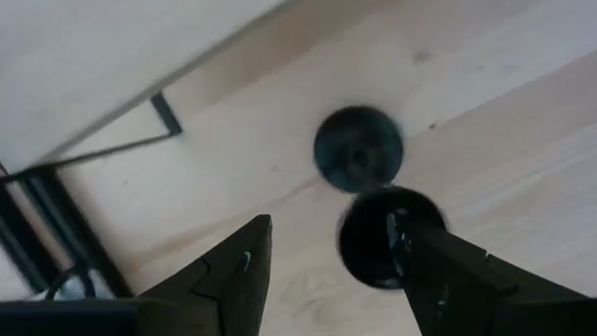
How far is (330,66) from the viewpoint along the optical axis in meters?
0.251

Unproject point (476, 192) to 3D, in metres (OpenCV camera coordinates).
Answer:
(0.139, 0.020, 0.261)

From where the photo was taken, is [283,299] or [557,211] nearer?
[557,211]

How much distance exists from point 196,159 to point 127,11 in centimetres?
17.8

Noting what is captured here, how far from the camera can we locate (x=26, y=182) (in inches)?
11.36

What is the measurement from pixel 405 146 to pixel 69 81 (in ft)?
0.708

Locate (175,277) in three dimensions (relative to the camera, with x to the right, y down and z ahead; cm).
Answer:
(-2.4, 2.2, 6.7)

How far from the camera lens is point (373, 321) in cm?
30.1

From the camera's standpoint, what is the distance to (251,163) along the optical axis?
0.278 metres

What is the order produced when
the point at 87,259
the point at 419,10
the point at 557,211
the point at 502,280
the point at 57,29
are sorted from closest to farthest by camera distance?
the point at 502,280, the point at 57,29, the point at 419,10, the point at 557,211, the point at 87,259

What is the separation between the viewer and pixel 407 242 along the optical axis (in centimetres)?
9.2

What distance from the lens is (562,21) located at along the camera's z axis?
0.225 meters

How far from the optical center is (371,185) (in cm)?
26.2

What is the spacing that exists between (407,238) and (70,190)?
320mm

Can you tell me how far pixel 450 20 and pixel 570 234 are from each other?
0.189m

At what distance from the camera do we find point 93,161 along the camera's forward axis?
295 millimetres

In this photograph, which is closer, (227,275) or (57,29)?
(227,275)

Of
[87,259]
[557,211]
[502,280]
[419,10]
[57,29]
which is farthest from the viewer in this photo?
[87,259]

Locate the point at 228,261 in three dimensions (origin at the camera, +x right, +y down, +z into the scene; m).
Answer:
(-0.015, 0.020, 0.072)

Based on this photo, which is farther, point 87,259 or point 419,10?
point 87,259

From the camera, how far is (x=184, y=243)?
1.000 feet

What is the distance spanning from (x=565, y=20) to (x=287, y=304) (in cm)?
30.5
